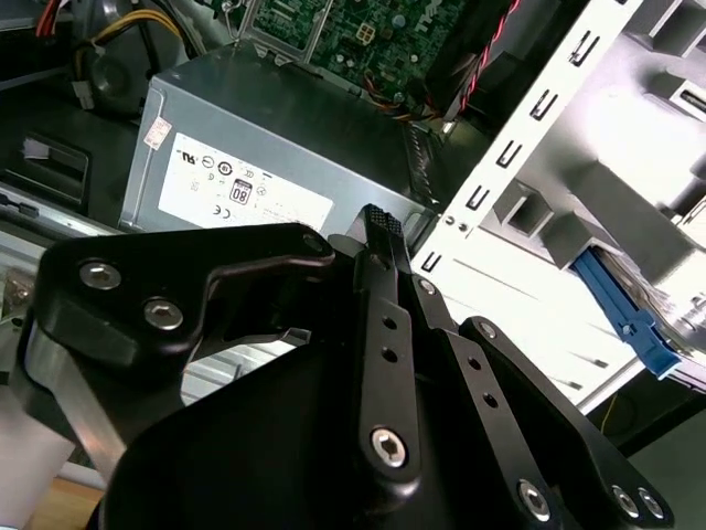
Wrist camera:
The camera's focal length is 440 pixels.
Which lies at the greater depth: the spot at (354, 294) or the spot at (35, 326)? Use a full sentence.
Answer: Depth comparison of the spot at (354, 294) and the spot at (35, 326): the farther is the spot at (354, 294).
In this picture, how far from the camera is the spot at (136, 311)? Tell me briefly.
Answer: The spot at (136, 311) sits 7.0 centimeters from the camera.
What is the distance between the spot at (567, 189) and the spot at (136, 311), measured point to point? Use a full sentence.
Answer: The real-world distance between the spot at (567, 189) and the spot at (136, 311) is approximately 37.1 centimeters.
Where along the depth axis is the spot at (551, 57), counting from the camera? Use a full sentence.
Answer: Judging by eye, the spot at (551, 57) is 15.9 centimeters from the camera.
